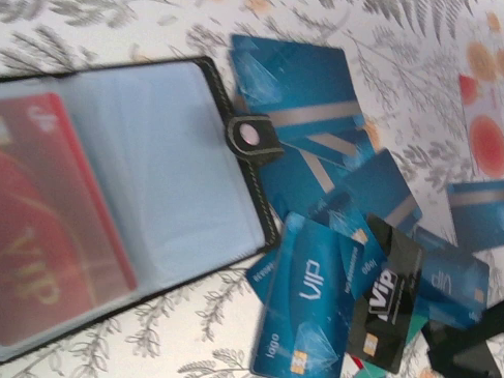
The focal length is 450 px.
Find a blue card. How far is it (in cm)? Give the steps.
Pixel: (479, 199)
Edge pixels: (476, 183), (490, 248)
Size in pixels = √((490 - 476)² + (248 - 183)²) = 66 px
True size ≈ 5.2 cm
Distance = focal length · true size / size in pixels = 450 · 5.2 / 66 = 35.5 cm
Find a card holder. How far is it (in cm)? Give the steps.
Pixel: (114, 128)
Edge pixels: (22, 77), (119, 312)
Size in pixels = √((119 - 22)² + (312 - 77)²) = 254 px
True size ≈ 10.1 cm
Distance = focal length · true size / size in pixels = 450 · 10.1 / 254 = 17.9 cm
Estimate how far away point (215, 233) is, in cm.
20.8
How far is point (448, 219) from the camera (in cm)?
32.3
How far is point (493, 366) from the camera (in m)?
0.325
